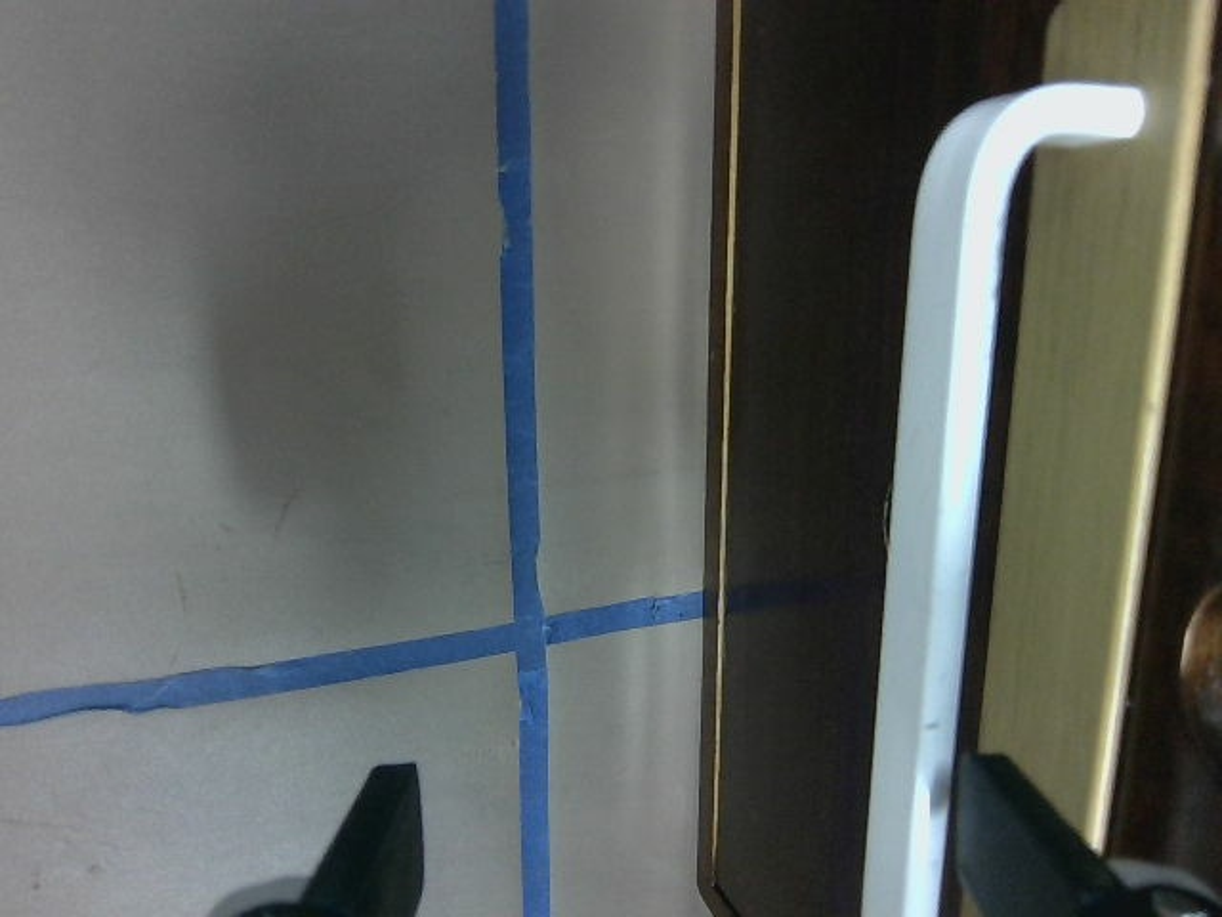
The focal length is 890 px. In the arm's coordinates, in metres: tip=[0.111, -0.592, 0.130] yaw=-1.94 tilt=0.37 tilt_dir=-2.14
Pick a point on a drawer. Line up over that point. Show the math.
Drawer: pixel (1184, 419)
Spot straight below the gripper: (507, 571)
Offset right in the image ≈ 0.063 m
Offset up in the image ≈ 0.066 m
Image right, in the arm's axes = (cos(yaw), sin(yaw)) = (cos(-1.94), sin(-1.94)) = (-0.361, -0.933)
Image up, in the arm's axes = (-sin(yaw), cos(yaw)) = (0.933, -0.361)
Move = offset right × image right + offset up × image up = 0.063 × (-0.361, -0.933) + 0.066 × (0.933, -0.361) = (0.039, -0.083) m
Target = tip + move = (0.111, -0.592) + (0.039, -0.083) = (0.150, -0.675) m
Distance to move = √(0.039² + (-0.083)²) = 0.092 m
Lined up already (within 0.02 m)? 0.092 ≥ 0.02, so no
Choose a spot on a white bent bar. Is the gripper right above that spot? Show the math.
White bent bar: pixel (936, 497)
Spot straight below the gripper: (507, 571)
Offset right in the image ≈ 0.034 m
Offset up in the image ≈ 0.053 m
Image right, in the arm's axes = (cos(yaw), sin(yaw)) = (cos(-1.94), sin(-1.94)) = (-0.361, -0.933)
Image up, in the arm's axes = (-sin(yaw), cos(yaw)) = (0.933, -0.361)
Move = offset right × image right + offset up × image up = 0.034 × (-0.361, -0.933) + 0.053 × (0.933, -0.361) = (0.037, -0.051) m
Target = tip + move = (0.111, -0.592) + (0.037, -0.051) = (0.148, -0.643) m
Distance to move = √(0.037² + (-0.051)²) = 0.063 m
Lined up (within 0.02 m)? 0.063 ≥ 0.02, so no
